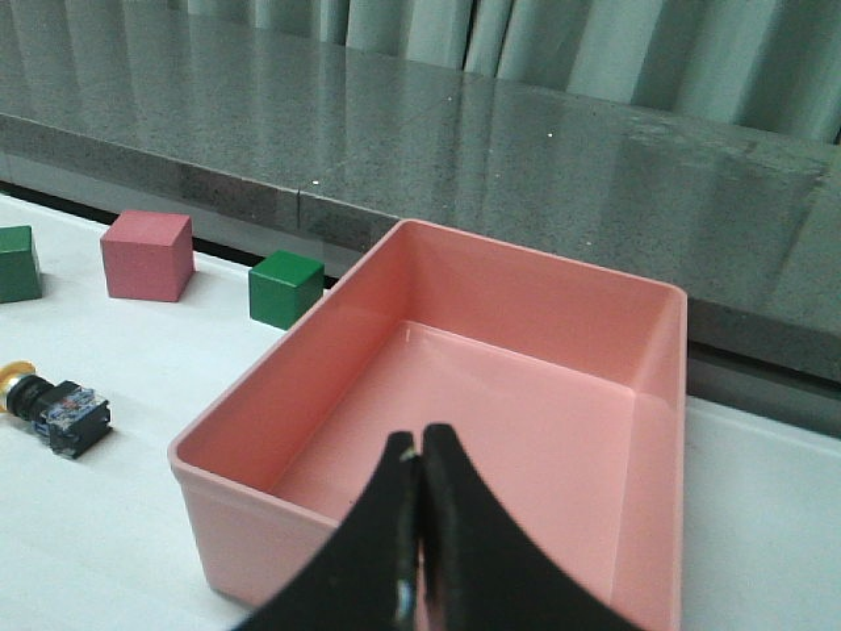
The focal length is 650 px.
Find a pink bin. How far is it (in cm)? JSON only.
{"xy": [664, 393], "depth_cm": 43.4}
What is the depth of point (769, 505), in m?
0.462
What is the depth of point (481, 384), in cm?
53.0
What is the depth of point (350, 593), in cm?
6.7
